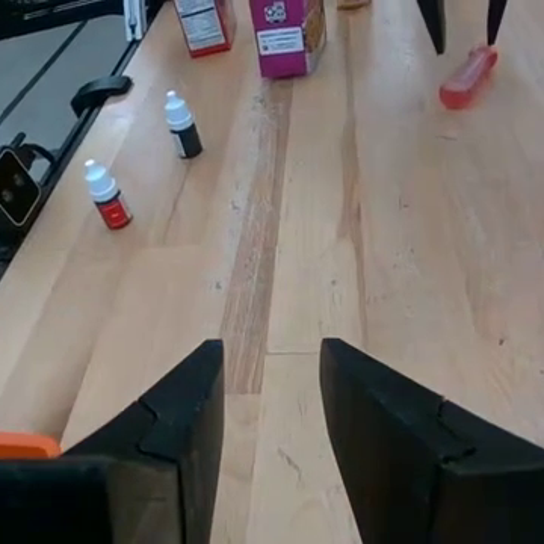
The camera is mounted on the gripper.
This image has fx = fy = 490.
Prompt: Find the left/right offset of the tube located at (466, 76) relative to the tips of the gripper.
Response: 154mm right.

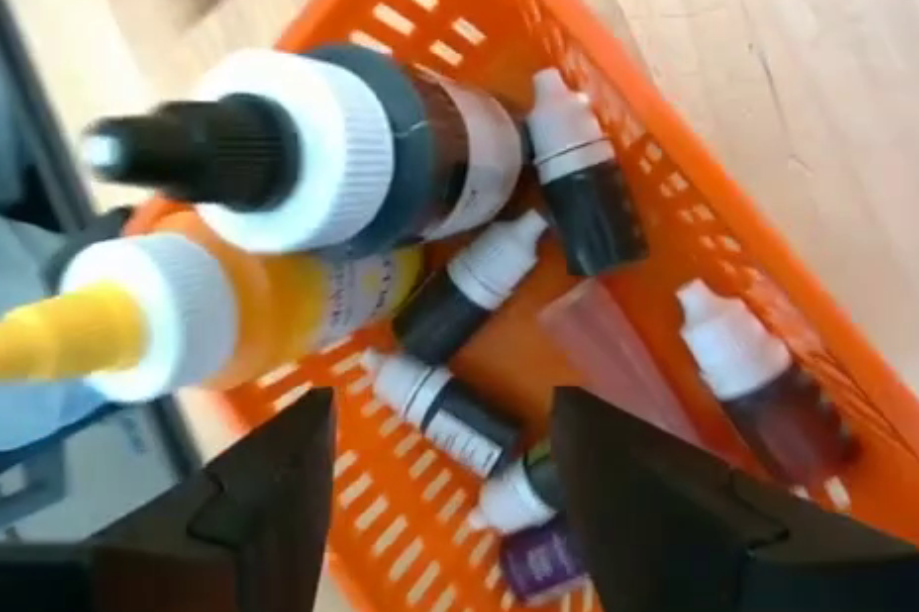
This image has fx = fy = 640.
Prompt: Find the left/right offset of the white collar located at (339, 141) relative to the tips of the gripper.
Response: 17mm left.

